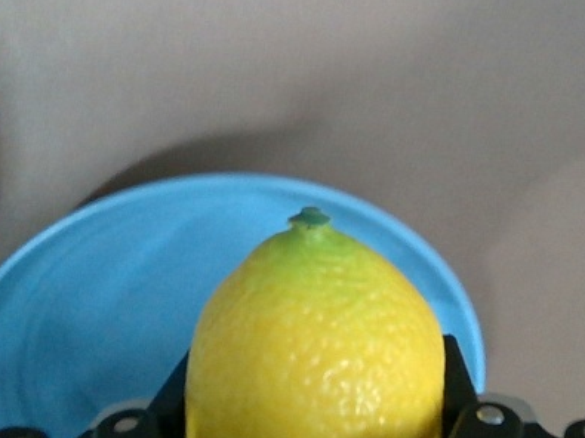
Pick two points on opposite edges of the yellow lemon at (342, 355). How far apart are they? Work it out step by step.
Actual size ≈ 5.7 cm
Endpoints: (190, 355), (445, 355)
Size in the image = 445 - 190 = 255 px
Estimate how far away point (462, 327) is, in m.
0.221
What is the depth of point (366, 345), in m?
0.117
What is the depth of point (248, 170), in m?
0.212
